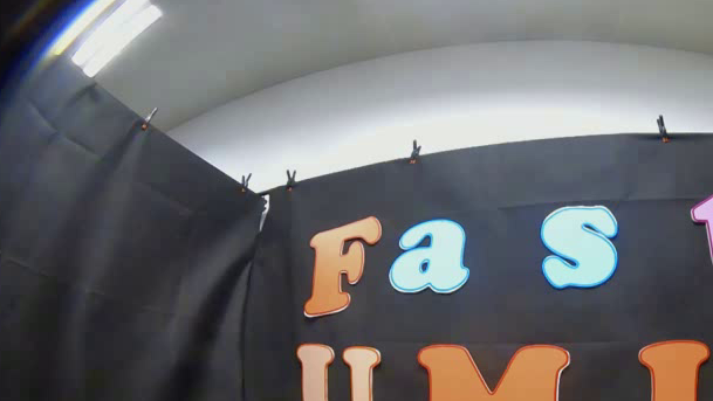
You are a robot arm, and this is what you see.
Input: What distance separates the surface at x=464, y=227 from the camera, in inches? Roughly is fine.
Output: Approx. 42 inches.
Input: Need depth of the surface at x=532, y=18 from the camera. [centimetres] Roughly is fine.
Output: Approx. 173 centimetres.
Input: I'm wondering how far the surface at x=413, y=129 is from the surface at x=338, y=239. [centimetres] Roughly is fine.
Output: Approx. 71 centimetres.
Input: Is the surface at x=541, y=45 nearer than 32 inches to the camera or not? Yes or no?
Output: No.
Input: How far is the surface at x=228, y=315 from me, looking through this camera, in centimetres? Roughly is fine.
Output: Approx. 135 centimetres.
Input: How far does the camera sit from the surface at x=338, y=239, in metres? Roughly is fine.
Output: Approx. 1.34 metres.
